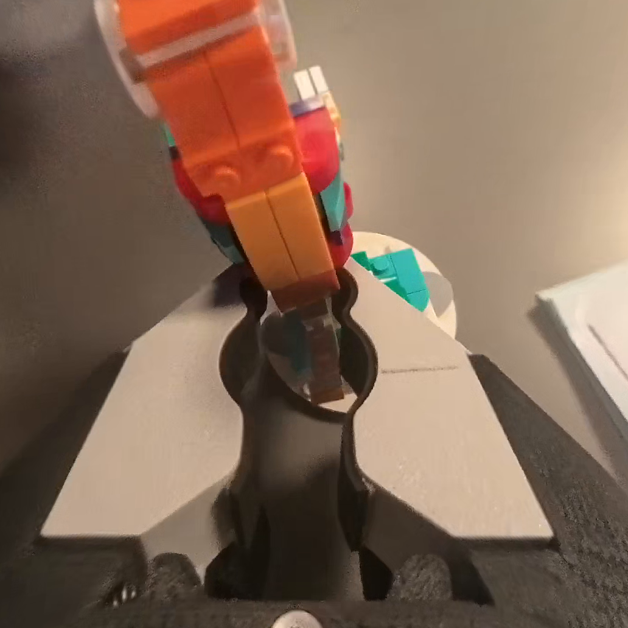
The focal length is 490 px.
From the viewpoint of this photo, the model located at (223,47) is 2.3 inches away.
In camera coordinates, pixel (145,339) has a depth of 3.9 inches.
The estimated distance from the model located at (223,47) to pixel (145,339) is 2.3 inches.
